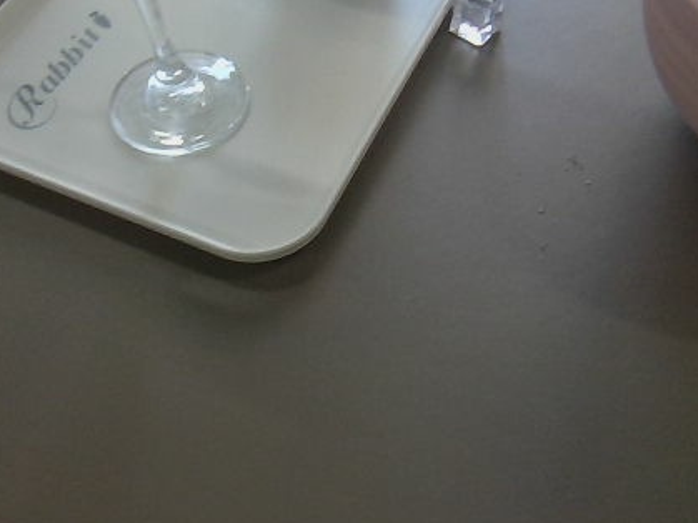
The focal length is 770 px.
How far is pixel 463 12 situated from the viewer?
0.42m

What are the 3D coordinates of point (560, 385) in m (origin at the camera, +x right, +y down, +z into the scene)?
(0.082, 0.048, 0.301)

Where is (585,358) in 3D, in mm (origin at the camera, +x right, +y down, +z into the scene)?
(94, 39, 308)

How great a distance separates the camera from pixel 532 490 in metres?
0.28

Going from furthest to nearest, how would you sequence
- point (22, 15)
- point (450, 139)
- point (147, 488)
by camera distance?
point (22, 15) → point (450, 139) → point (147, 488)

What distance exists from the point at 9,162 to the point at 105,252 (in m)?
0.08

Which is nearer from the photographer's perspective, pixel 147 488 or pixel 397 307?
pixel 147 488

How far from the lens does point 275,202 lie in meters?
0.36

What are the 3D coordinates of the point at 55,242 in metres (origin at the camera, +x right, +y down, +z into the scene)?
(-0.137, -0.009, 0.359)

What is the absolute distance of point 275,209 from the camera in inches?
14.27

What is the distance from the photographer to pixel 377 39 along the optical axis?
43.3 cm

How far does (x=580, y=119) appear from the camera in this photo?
1.273 feet

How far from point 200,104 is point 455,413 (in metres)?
0.22

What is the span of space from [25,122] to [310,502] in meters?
0.26

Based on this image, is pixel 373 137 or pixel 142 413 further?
pixel 373 137

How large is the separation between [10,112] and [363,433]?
26.3cm

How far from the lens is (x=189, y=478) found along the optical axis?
0.936ft

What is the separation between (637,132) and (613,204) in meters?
0.05

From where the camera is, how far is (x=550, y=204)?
35.8cm

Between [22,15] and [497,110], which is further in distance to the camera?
[22,15]

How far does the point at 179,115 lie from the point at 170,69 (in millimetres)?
29

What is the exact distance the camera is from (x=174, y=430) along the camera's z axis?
0.976 feet

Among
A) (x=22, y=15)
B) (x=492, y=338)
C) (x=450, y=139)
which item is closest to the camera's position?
(x=492, y=338)
